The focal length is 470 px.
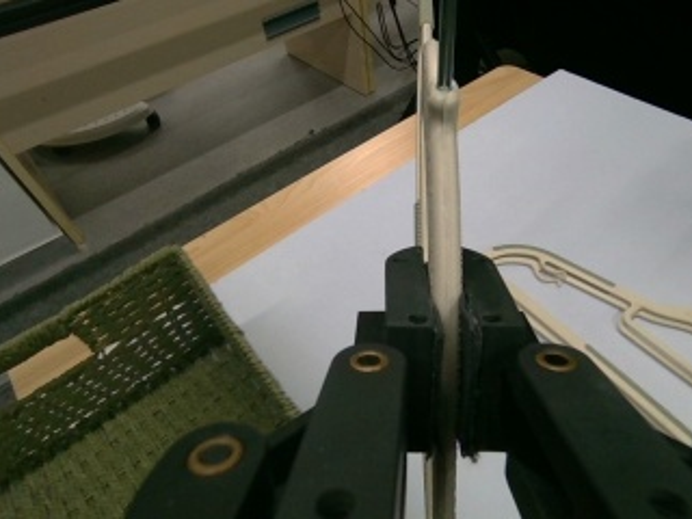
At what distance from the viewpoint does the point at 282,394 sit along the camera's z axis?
0.893 ft

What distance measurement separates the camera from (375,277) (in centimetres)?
47.4

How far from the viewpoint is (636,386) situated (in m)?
0.36

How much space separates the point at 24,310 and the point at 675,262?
4.850 feet

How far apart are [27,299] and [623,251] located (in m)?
1.45

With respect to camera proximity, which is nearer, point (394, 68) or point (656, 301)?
point (656, 301)

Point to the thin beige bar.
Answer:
[442, 163]

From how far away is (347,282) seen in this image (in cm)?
47.4

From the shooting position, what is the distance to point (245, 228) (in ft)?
1.87

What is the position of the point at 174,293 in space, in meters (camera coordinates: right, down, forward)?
(-0.136, 0.027, 0.386)

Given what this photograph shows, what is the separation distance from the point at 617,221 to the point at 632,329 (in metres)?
0.14

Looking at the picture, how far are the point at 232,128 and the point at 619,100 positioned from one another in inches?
56.40

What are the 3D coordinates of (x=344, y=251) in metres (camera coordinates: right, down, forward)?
(0.000, -0.008, 0.501)

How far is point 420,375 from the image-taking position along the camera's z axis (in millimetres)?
79

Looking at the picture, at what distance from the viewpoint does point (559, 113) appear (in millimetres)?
619

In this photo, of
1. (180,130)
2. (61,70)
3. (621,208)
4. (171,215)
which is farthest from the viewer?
(180,130)

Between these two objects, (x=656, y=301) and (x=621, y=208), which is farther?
(x=621, y=208)

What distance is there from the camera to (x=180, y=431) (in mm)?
389
